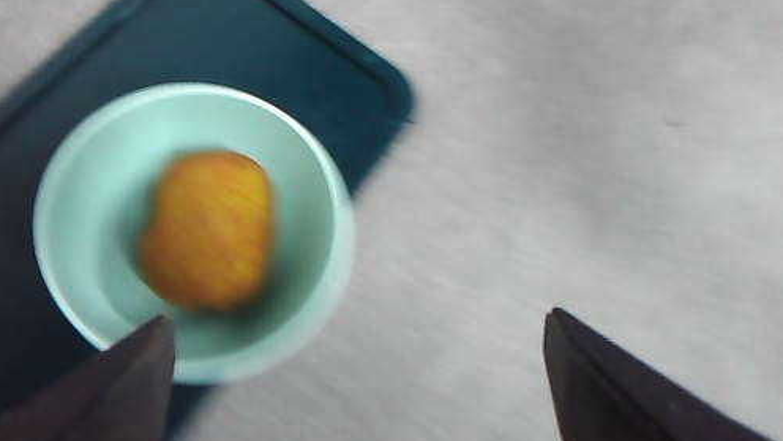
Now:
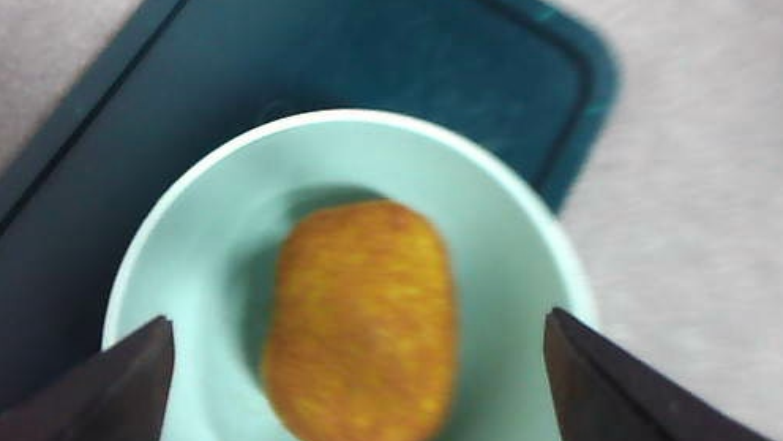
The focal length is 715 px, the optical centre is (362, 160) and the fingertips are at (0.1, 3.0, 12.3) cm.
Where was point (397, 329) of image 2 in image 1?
[228, 221]
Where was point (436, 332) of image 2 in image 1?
[254, 227]
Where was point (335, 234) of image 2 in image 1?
[198, 166]
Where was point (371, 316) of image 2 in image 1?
[213, 212]
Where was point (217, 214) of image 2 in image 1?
[124, 151]
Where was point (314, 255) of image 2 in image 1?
[183, 178]
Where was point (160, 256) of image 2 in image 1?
[81, 173]
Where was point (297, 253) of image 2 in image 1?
[172, 177]
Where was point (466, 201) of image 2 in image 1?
[288, 158]
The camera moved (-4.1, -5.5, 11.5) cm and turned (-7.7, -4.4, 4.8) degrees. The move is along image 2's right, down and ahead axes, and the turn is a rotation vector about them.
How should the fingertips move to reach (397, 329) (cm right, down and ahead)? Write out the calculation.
In image 1: (228, 221)
Lens distortion: small
Corrected for the turn = (228, 221) rotated by (7.7, 4.4, -4.8) degrees = (286, 133)
Shift in y = 133 - 329 = -196 px
Pixels from centre = 133 - 160 = -27 px
Depth = (focal length * move down - pixels from centre * move ahead) / shift = (715 * (-5.5) - (-27) * 11.5) / (-196) = (-3932.5 - (-310.5)) / (-196) = -3622 / (-196) = 18.5 cm
Right of the camera = (x - centre x) * depth / focal length = (397 - 362) * 18.5 / 715 = 0.9 cm
Down from the camera = (y - centre y) * depth / focal length = (329 - 160) * 18.5 / 715 = 4.4 cm
Offset = (right, down, depth) - fingertips = (0.9, 4.4, 18.5) - (0.1, 3.0, 12.3) = (0.8, 1.4, 6.2) cm
Between the fingers? no
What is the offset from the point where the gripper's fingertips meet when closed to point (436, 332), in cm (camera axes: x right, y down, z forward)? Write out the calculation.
In image 1: (254, 227)
Lens distortion: small
Corrected for the turn = (254, 227) rotated by (7.7, 4.4, -4.8) degrees = (312, 137)
Shift in y = 137 - 332 = -195 px
Pixels from centre = 137 - 160 = -23 px
Depth = (focal length * move down - pixels from centre * move ahead) / shift = (715 * (-5.5) - (-23) * 11.5) / (-195) = (-3932.5 - (-264.5)) / (-195) = -3668 / (-195) = 18.8 cm
Right of the camera = (x - centre x) * depth / focal length = (436 - 362) * 18.8 / 715 = 1.9 cm
Down from the camera = (y - centre y) * depth / focal length = (332 - 160) * 18.8 / 715 = 4.5 cm
Offset = (right, down, depth) - fingertips = (1.9, 4.5, 18.8) - (0.1, 3.0, 12.3) = (1.8, 1.5, 6.5) cm
Between the fingers? no
